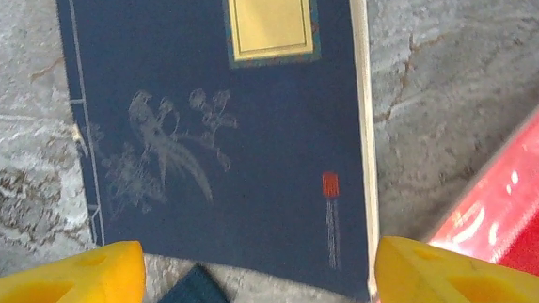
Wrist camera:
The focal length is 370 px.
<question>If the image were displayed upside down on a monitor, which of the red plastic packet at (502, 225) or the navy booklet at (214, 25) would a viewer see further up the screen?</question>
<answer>the red plastic packet</answer>
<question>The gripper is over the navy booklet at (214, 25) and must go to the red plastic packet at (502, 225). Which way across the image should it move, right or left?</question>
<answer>right</answer>
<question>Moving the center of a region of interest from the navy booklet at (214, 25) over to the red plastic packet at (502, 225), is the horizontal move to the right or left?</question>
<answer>right</answer>
